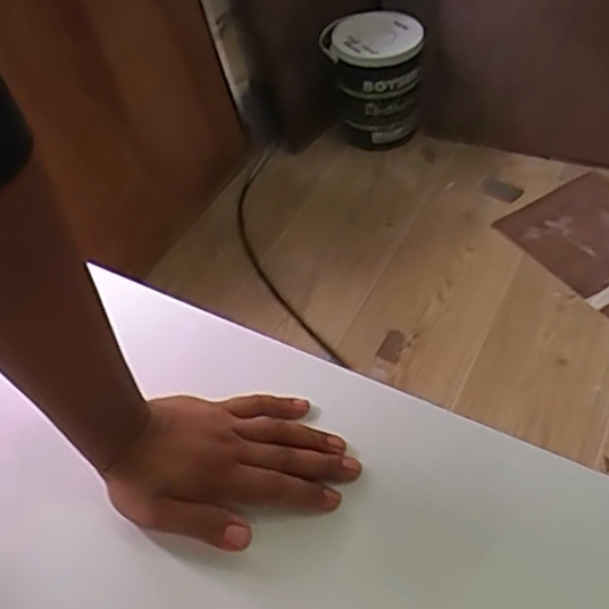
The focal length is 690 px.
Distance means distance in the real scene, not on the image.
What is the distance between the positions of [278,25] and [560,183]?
2.037ft

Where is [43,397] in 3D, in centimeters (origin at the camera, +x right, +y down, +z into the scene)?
(-16.7, 5.9, 44.4)

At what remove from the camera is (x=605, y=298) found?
43.42 inches

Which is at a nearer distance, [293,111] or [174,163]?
[174,163]

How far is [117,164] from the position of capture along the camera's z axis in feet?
3.628

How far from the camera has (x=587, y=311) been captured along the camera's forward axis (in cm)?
109.0

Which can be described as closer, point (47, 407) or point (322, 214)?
point (47, 407)

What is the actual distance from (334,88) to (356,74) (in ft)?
0.222

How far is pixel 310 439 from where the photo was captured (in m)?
0.503

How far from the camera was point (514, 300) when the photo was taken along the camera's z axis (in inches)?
44.29

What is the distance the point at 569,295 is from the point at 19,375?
0.906 meters

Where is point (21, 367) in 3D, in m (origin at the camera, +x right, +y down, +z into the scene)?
(-0.175, 0.039, 0.427)

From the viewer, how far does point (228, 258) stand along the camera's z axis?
1.209 meters

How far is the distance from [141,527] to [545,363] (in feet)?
2.447

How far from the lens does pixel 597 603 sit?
0.422m

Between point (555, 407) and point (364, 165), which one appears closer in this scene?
point (555, 407)

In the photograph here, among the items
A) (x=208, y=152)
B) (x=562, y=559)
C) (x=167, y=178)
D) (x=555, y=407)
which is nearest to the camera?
(x=562, y=559)

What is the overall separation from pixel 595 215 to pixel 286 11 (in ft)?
2.265

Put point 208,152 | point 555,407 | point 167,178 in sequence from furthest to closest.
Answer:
point 208,152, point 167,178, point 555,407

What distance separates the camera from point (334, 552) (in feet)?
1.546

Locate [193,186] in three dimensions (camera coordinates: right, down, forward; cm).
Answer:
(-19.9, -21.1, 122.3)

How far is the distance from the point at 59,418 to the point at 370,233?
0.903 metres

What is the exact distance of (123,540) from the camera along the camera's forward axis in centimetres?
48.3
